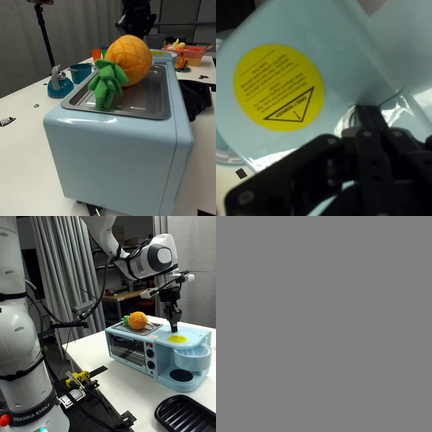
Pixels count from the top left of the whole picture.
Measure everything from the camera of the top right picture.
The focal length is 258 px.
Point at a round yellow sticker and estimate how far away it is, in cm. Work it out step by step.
Pixel: (280, 87)
Edge pixels: (234, 88), (323, 88)
Size in the image = 323 - 234 = 89 px
Real size ≈ 6.4 cm
Depth = focal length · real size / size in the image = 258 · 6.4 / 89 = 18.6 cm
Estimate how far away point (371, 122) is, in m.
0.14
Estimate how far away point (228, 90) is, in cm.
18.6
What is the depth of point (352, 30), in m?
0.16
